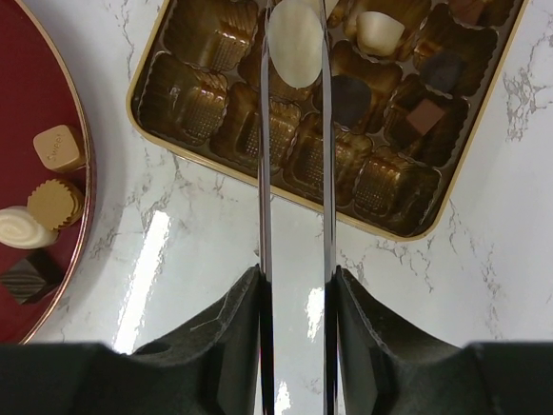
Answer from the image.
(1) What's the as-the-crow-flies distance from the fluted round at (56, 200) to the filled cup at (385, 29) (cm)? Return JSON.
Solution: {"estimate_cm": 22.3}
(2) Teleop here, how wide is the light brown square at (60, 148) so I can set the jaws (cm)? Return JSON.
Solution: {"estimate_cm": 2.8}
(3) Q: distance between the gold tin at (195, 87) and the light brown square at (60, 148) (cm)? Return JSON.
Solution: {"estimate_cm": 9.3}
